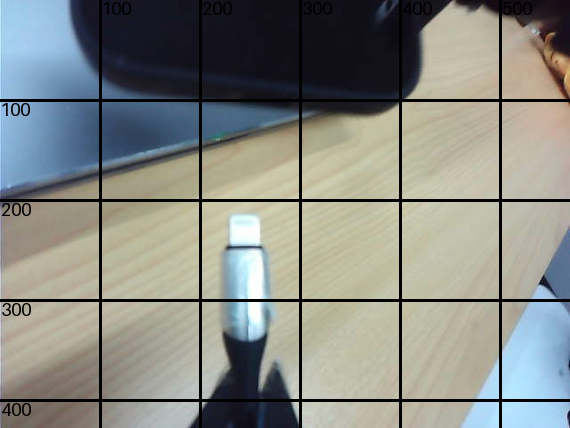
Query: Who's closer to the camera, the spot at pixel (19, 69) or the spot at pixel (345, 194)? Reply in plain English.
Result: Comparing the spot at pixel (19, 69) and the spot at pixel (345, 194), the smaller distance from the camera belongs to the spot at pixel (19, 69).
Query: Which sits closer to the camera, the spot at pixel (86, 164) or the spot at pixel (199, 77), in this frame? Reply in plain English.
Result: When the spot at pixel (86, 164) and the spot at pixel (199, 77) are compared by distance to the camera, the closer is the spot at pixel (199, 77).
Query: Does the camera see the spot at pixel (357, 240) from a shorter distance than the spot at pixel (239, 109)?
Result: No.
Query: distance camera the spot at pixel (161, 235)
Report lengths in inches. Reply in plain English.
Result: Along the camera's viewing axis, the spot at pixel (161, 235) is 6.8 inches out.
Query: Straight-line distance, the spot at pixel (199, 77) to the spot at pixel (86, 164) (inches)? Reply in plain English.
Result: The spot at pixel (86, 164) lies at a distance from the spot at pixel (199, 77) of about 3.3 inches.
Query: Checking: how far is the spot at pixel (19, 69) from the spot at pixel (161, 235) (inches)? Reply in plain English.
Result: Measured in 3D, the distance from the spot at pixel (19, 69) to the spot at pixel (161, 235) is 3.1 inches.
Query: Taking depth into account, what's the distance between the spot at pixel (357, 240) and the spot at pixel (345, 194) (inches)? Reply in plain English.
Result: The actual distance between the spot at pixel (357, 240) and the spot at pixel (345, 194) is close to 1.2 inches.
